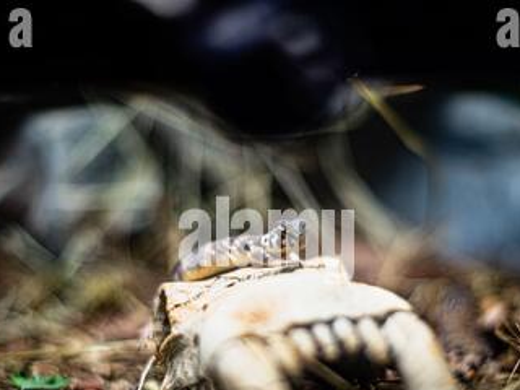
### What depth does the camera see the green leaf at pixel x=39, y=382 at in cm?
41.1

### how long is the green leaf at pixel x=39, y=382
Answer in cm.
2.4

